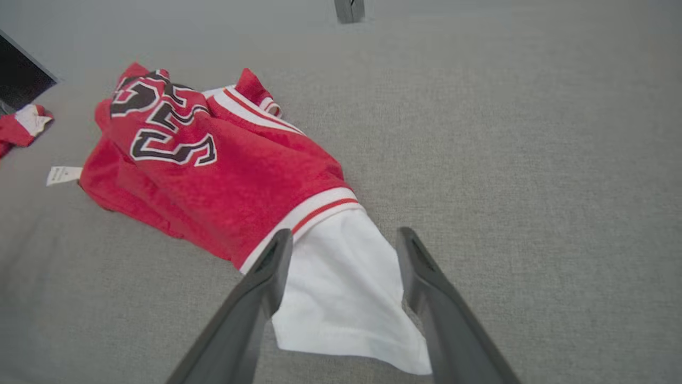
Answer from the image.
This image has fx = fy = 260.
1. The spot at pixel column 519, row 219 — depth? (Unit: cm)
about 18.5 cm
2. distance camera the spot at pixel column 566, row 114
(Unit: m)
about 0.218 m
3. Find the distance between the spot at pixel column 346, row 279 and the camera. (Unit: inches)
about 6.5 in
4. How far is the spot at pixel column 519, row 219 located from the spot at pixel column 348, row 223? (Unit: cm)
about 12.5 cm
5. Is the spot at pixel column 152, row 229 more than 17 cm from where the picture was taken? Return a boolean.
true
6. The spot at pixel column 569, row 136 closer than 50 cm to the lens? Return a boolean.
true
